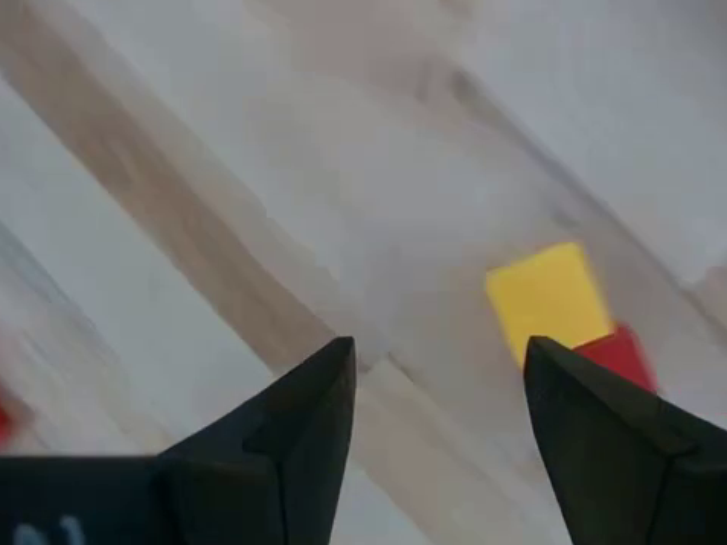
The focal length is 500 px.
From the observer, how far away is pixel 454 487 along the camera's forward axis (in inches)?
7.20

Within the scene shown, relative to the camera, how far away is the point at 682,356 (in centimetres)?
16.5

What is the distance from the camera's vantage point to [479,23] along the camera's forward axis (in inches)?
6.91

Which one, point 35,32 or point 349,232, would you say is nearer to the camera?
point 349,232

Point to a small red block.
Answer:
(614, 360)

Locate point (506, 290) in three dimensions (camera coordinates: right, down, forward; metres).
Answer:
(0.044, 0.005, 0.150)

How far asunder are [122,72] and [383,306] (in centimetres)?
14.3

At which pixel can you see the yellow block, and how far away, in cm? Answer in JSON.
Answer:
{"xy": [549, 300], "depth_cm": 14.6}

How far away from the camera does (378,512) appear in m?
0.189

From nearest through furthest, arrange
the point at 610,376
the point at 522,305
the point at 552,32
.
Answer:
the point at 610,376, the point at 522,305, the point at 552,32

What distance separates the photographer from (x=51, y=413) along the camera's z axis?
21.8 cm

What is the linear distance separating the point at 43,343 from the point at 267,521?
207mm

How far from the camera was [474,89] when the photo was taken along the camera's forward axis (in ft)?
0.580

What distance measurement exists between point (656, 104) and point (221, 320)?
0.179m

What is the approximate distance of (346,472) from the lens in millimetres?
191

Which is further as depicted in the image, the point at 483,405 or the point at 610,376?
the point at 483,405

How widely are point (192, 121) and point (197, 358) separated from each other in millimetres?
95

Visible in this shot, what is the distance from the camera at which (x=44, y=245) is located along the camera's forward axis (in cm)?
21.6

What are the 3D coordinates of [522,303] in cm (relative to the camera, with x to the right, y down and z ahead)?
(4.9, 1.0, 14.9)
